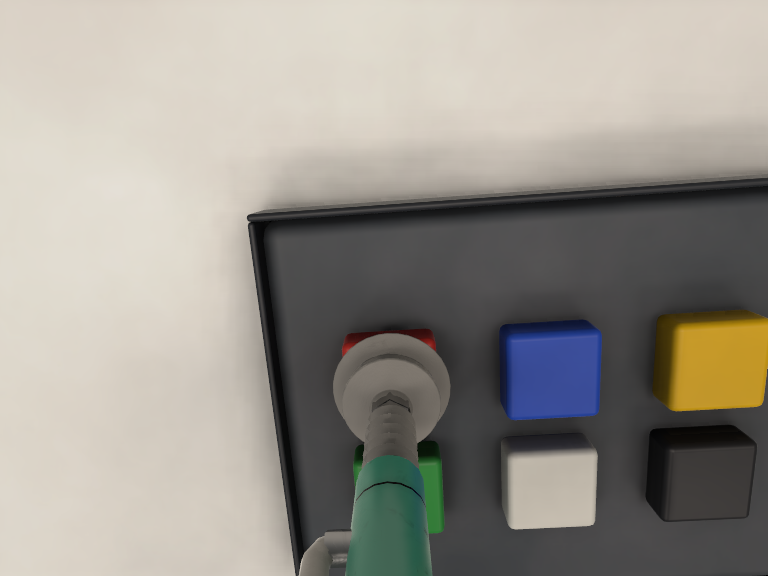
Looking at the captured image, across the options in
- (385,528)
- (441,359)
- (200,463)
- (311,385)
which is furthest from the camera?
(200,463)

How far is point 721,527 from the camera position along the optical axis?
213 mm

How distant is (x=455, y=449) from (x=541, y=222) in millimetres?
101

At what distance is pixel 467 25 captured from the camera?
0.615 ft

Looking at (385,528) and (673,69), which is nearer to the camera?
(385,528)

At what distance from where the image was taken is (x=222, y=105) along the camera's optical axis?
0.196 meters

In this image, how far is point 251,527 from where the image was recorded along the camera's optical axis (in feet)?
0.799

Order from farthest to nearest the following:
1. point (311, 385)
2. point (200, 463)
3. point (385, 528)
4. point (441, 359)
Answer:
point (200, 463) > point (311, 385) > point (441, 359) > point (385, 528)

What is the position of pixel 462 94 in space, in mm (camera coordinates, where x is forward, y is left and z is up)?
(193, -32, 78)

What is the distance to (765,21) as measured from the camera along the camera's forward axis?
18.5 cm

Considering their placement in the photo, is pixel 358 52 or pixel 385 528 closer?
pixel 385 528

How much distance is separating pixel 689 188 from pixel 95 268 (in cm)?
24.5

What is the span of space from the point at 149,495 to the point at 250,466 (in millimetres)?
54

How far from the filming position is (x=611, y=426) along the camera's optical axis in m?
0.203

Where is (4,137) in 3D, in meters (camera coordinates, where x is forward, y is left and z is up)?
(0.201, 0.158, 0.063)

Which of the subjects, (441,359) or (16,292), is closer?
(441,359)

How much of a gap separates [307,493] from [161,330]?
0.099 m

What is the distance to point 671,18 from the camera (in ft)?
0.609

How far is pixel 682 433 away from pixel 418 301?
4.75 inches

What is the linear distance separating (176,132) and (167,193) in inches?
1.01

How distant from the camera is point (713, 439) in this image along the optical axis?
19.1 centimetres

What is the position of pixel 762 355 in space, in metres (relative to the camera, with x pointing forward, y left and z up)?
(0.178, -0.140, -0.025)

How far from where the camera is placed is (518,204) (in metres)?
0.186
